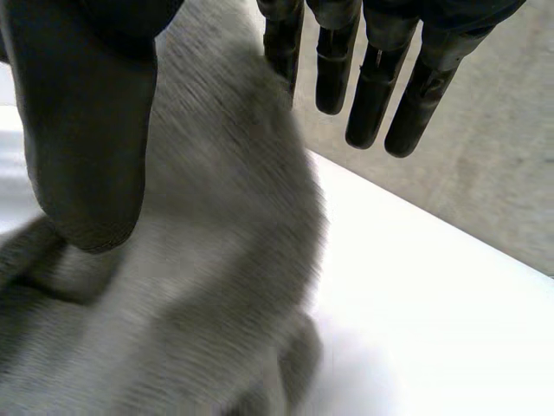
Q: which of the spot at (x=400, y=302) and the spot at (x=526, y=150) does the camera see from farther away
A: The spot at (x=526, y=150).
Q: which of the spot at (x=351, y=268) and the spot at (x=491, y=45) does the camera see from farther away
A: The spot at (x=491, y=45).
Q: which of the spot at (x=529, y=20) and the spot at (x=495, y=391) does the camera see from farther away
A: The spot at (x=529, y=20).
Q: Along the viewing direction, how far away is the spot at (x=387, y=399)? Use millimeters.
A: 253 mm.
